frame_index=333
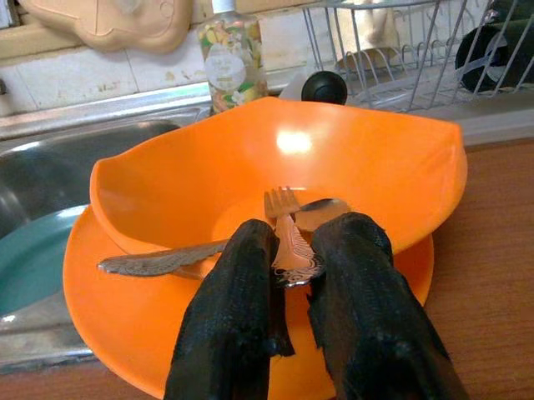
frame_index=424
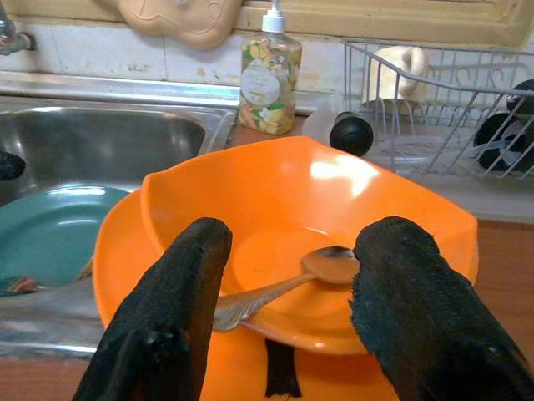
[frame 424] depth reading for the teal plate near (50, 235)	413 mm
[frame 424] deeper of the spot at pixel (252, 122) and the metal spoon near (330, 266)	the spot at pixel (252, 122)
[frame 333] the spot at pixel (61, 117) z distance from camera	578 mm
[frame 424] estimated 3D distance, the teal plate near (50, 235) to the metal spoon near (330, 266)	361 mm
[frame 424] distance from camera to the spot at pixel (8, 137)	507 mm
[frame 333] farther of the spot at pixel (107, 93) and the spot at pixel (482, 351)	the spot at pixel (107, 93)
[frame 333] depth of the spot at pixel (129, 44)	533 mm
